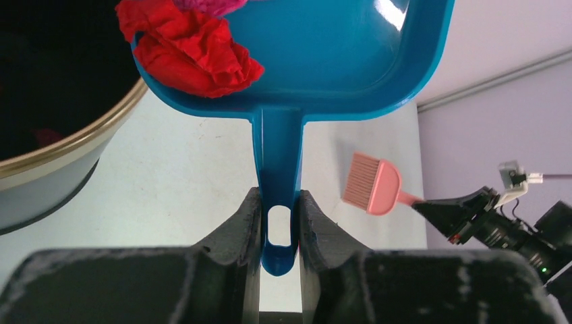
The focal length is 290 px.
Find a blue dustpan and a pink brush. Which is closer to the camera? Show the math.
Blue dustpan: at (346, 52), depth ≈ 12.7 cm
Pink brush: at (374, 194), depth ≈ 59.2 cm
Comparison: 12.7 < 59.2
Closer: blue dustpan
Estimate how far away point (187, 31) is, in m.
0.104
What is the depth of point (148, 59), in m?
0.104
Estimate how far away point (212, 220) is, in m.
0.441
